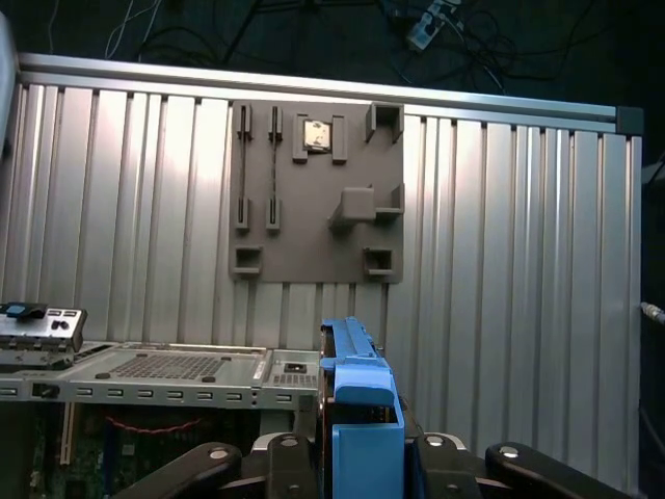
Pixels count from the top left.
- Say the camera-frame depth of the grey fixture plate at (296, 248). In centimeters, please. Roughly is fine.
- Roughly 49 cm.
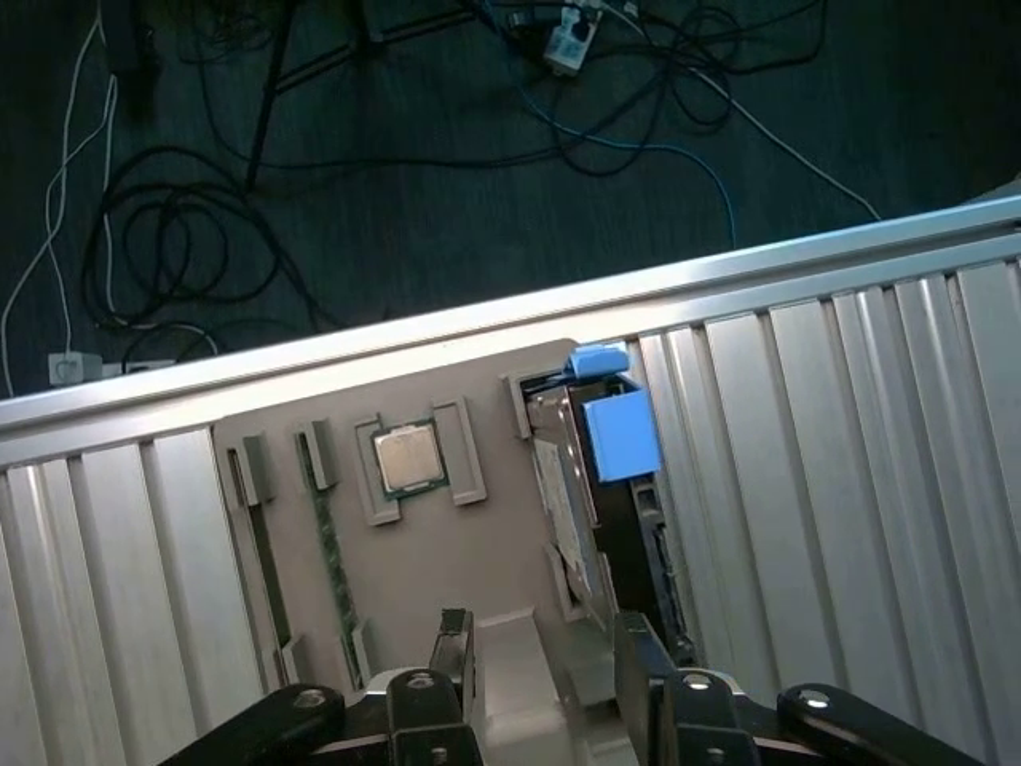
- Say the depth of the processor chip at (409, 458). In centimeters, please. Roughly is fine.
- Roughly 34 cm.
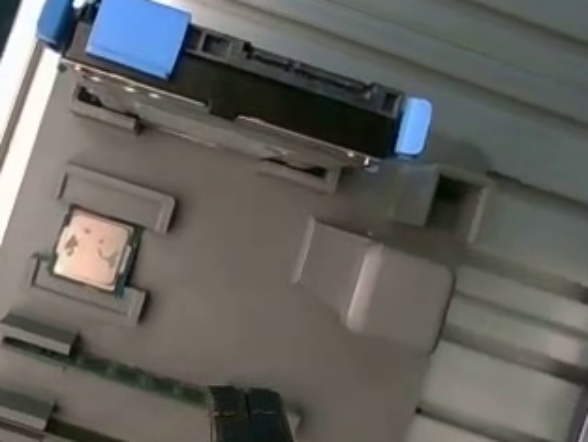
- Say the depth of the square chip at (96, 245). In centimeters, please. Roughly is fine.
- Roughly 36 cm.
